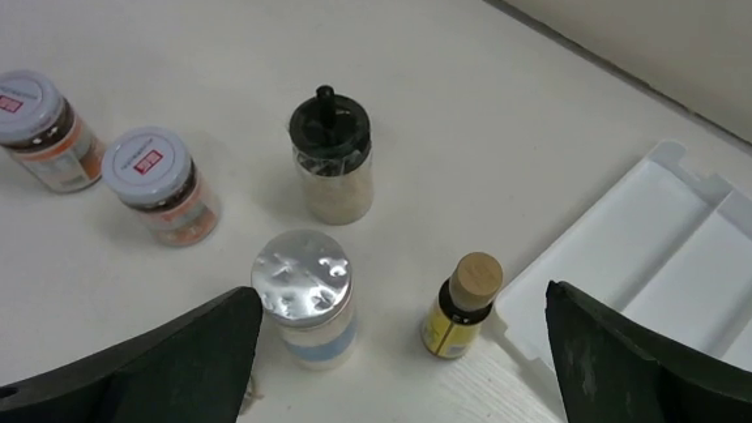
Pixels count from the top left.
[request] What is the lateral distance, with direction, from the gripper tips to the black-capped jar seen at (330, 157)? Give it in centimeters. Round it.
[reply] Approximately 6 cm to the left.
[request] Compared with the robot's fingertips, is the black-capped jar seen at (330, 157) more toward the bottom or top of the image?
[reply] The black-capped jar seen at (330, 157) is nearer the top of the image than the robot's fingertips.
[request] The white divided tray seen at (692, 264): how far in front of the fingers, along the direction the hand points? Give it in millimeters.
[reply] 202 mm or so.
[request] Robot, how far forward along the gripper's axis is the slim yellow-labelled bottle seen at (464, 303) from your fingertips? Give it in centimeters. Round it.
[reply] 9 cm from the fingertips.
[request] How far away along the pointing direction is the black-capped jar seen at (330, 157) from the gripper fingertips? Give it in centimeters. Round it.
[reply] Around 20 cm to go.
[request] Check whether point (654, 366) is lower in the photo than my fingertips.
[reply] Yes.
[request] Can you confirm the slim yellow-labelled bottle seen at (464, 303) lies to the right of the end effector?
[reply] Yes.
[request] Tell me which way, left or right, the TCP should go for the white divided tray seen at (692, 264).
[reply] Should be right.
